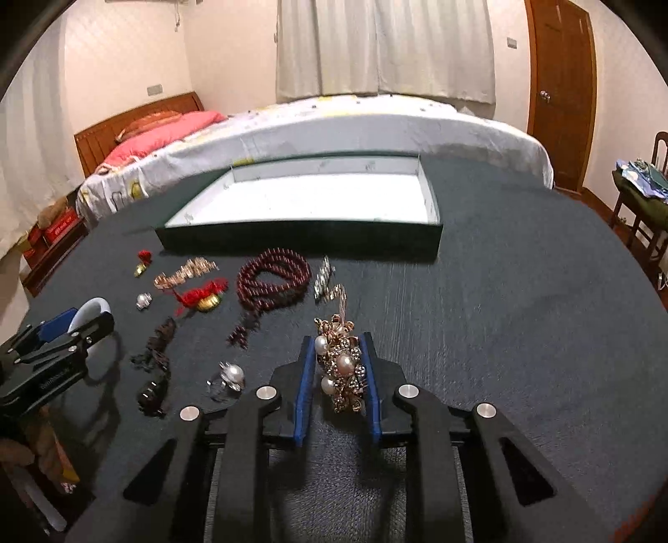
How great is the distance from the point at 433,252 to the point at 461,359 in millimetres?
104

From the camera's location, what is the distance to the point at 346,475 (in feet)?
0.337

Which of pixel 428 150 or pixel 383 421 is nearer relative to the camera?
pixel 383 421

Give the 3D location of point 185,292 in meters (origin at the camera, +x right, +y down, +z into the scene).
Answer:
(-0.147, 0.012, 0.217)

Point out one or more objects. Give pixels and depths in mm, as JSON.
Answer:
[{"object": "desk", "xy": [522, 326], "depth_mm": 153}]

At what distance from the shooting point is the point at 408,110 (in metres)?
0.600

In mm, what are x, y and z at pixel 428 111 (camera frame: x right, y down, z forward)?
(267, -498, 601)

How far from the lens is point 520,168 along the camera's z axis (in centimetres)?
48.7

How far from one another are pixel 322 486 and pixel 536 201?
43.4cm

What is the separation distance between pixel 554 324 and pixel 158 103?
2409 mm

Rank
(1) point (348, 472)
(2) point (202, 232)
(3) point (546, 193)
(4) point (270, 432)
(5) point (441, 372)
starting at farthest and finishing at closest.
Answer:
(3) point (546, 193)
(2) point (202, 232)
(5) point (441, 372)
(1) point (348, 472)
(4) point (270, 432)

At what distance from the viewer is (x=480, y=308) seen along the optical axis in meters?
0.172

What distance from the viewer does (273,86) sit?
1601mm

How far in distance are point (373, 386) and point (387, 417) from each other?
1.4 centimetres

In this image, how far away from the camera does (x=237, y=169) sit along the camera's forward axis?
0.406 m

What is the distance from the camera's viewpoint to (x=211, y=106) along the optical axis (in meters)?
1.734

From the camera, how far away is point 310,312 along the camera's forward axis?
7.38 inches

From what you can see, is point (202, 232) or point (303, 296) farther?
point (202, 232)
